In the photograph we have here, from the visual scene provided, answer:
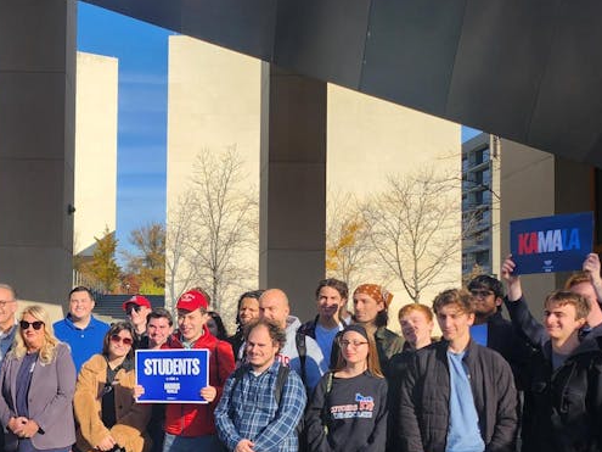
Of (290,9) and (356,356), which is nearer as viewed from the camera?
(356,356)

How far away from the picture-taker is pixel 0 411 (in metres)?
5.74

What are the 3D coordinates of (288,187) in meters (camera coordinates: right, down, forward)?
(-0.24, -0.71, 15.76)

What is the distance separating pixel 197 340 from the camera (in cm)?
608

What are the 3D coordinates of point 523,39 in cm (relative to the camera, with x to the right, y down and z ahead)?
(237, -201, 967)

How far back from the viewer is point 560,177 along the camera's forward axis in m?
13.8

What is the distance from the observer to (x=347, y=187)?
50.8 meters

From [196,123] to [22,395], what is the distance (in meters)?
46.7

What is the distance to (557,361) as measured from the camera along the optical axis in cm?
523

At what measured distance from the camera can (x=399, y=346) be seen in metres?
6.31

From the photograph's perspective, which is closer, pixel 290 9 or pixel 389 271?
pixel 290 9

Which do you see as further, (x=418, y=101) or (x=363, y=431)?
(x=418, y=101)

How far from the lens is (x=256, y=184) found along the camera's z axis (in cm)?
5023

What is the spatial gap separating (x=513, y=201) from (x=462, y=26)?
241 inches

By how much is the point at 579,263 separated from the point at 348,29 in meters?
4.49

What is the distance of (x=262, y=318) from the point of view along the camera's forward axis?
5923mm

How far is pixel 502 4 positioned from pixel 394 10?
1124 mm

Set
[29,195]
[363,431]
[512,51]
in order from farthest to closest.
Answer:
1. [29,195]
2. [512,51]
3. [363,431]

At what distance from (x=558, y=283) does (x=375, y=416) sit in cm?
906

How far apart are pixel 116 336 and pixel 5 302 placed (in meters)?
0.91

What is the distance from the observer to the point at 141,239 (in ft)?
164

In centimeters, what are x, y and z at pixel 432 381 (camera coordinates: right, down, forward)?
(76, 92, 508)

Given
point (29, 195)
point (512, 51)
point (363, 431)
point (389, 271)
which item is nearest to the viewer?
point (363, 431)
